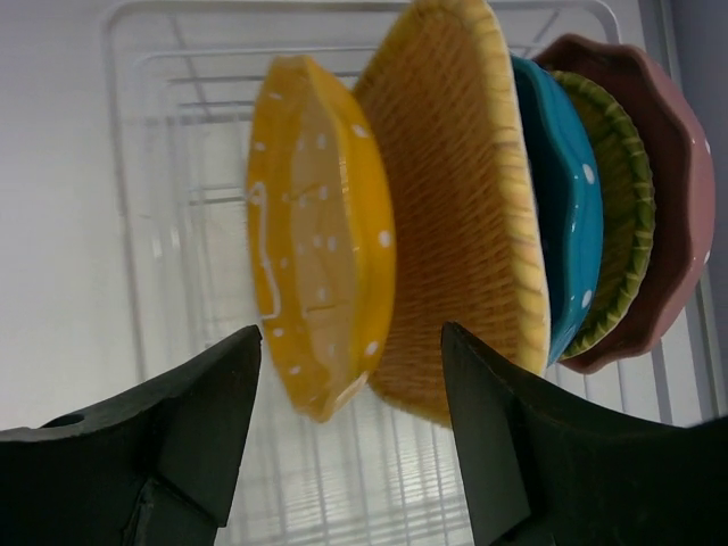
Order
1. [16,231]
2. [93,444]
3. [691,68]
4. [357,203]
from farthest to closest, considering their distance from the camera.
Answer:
1. [691,68]
2. [16,231]
3. [357,203]
4. [93,444]

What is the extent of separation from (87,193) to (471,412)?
339 mm

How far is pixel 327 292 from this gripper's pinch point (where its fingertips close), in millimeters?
65

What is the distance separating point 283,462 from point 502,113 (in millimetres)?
298

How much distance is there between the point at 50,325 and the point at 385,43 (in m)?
0.300

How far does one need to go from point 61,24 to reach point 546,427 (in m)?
0.438

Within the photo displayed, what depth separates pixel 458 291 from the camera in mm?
199

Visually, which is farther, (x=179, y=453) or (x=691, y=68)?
(x=691, y=68)

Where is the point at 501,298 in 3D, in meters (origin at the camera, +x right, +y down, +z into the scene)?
(0.049, 0.008, 0.164)

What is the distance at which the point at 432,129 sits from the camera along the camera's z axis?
0.207 metres

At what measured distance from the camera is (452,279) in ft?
0.676

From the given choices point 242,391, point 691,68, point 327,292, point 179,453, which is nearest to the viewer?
point 179,453

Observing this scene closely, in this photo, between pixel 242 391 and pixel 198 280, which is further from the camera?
pixel 198 280

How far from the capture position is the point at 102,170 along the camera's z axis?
1.111 feet

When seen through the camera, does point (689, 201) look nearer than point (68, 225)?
Yes

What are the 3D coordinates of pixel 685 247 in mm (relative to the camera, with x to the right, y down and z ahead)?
(140, -13, 195)

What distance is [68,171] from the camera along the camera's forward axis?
13.15 inches

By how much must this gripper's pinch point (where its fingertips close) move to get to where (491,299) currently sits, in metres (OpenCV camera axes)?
(0.053, -0.010, 0.022)

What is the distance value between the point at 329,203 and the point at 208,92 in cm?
23.4

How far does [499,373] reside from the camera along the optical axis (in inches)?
4.02

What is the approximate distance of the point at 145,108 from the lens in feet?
1.144

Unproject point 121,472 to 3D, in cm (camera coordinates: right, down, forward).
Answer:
(-3.7, 2.9, 6.6)

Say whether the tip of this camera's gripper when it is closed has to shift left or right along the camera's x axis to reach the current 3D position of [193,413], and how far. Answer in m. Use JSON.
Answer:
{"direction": "left", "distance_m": 0.031}

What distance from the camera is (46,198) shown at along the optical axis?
329 millimetres

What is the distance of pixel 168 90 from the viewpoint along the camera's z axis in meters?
0.353

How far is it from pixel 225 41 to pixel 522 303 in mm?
338

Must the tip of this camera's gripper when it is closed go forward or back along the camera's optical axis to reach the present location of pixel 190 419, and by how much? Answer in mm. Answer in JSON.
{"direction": "back", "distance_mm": 56}
